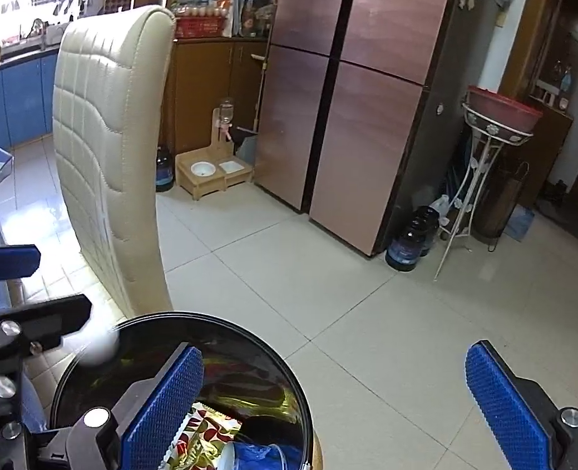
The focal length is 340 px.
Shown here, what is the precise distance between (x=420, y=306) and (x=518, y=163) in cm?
100.3

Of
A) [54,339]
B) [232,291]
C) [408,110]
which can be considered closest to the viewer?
[54,339]

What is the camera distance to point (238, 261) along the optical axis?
141.8 cm

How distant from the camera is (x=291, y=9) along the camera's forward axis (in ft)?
4.322

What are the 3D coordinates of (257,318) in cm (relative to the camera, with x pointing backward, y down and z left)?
(-119.0, 29.3, 11.6)

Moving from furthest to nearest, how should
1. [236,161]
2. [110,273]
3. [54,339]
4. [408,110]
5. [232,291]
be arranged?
1. [236,161]
2. [232,291]
3. [408,110]
4. [110,273]
5. [54,339]

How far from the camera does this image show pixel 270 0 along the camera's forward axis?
176.4 centimetres

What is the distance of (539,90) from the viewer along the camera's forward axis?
2071mm

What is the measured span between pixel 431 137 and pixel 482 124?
0.738ft

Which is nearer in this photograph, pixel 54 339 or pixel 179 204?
pixel 54 339

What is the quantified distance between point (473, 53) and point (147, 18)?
4.651ft

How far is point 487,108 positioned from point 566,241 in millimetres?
1757

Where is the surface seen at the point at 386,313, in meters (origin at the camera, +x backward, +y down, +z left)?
(-1.271, 0.306, -0.375)

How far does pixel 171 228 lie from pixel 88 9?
2.732m

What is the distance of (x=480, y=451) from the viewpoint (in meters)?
0.800

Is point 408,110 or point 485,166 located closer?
point 408,110

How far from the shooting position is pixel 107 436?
0.063 meters

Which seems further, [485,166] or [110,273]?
[485,166]

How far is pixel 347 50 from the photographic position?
1.203 metres

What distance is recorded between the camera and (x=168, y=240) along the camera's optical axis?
1.480 meters

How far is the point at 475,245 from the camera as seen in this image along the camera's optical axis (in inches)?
69.22

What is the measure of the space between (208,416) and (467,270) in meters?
1.551

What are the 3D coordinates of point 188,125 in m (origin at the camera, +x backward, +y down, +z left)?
(-1.756, -0.593, 0.558)
